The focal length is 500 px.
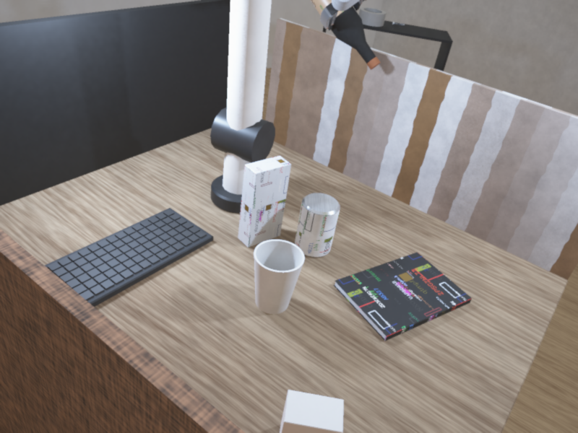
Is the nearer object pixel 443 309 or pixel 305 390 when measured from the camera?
pixel 305 390

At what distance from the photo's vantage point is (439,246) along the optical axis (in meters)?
1.073

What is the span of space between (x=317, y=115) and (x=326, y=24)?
1.137 ft

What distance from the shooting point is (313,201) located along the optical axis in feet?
3.104

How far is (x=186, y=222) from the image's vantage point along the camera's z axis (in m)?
0.993

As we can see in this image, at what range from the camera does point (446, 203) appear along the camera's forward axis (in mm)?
1349

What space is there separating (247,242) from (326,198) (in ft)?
0.583

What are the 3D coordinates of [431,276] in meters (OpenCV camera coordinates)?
(0.278, 0.116, 0.966)

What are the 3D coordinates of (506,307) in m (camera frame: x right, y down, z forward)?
(0.411, 0.172, 0.939)

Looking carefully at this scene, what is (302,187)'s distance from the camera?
1199 mm

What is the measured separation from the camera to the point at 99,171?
113.6 cm

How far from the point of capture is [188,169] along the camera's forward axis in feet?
3.926

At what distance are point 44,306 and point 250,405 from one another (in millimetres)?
316

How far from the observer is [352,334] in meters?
0.830

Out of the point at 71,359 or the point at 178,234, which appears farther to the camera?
the point at 178,234

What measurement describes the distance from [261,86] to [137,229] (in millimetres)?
362

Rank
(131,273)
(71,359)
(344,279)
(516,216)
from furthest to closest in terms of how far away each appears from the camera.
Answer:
(516,216) > (344,279) > (131,273) > (71,359)
